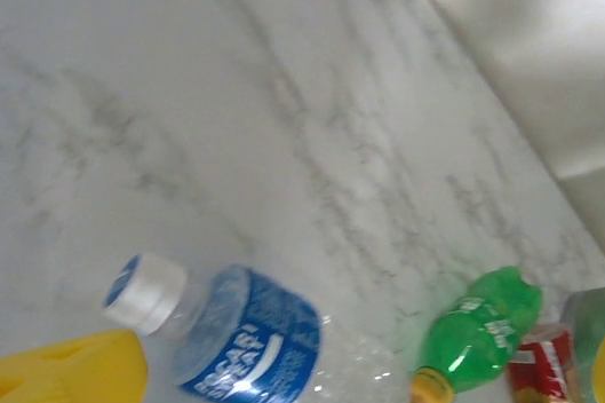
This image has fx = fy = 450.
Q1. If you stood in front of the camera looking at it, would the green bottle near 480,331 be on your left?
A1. yes

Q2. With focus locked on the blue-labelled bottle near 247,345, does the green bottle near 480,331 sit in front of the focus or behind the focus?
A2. behind the focus

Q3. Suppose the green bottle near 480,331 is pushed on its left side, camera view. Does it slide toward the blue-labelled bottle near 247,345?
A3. no

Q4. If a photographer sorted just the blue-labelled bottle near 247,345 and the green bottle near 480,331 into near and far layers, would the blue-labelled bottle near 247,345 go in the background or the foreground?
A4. the foreground

